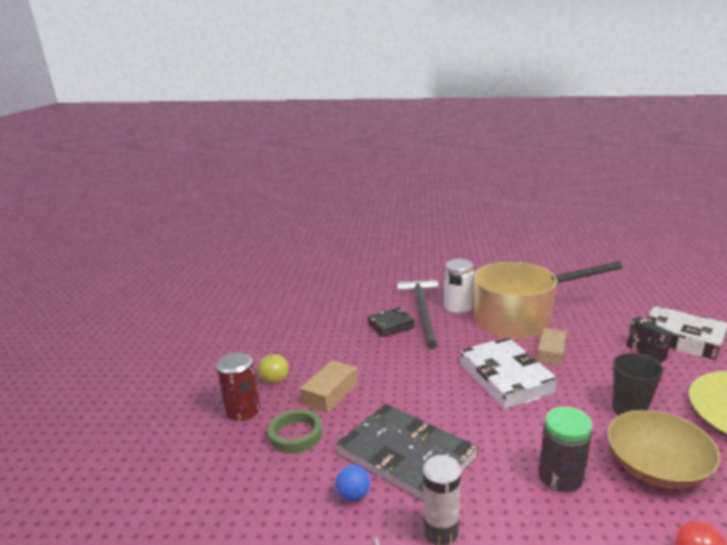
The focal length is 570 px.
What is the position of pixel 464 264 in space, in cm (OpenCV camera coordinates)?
(25.7, -2.0, 142.9)

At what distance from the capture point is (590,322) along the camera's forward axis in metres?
1.376

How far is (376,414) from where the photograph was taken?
1.064 m

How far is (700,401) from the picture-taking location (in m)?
1.040

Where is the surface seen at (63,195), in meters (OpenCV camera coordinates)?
(-1.311, -0.332, 2.635)

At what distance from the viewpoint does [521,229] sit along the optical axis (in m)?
2.000

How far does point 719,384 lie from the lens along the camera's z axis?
3.577 feet

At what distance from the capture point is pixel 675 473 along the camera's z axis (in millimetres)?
894

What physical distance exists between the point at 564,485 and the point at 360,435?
361mm

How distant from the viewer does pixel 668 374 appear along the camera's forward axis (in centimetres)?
115.4

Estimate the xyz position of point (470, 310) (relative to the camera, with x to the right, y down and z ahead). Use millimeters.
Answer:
(281, 101, 1465)

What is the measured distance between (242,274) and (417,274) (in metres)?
0.533

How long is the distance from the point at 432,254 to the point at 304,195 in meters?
0.863

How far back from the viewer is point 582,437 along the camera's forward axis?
834 mm

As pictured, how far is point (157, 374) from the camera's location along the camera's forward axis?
4.192ft

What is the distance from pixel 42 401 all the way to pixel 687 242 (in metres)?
1.881
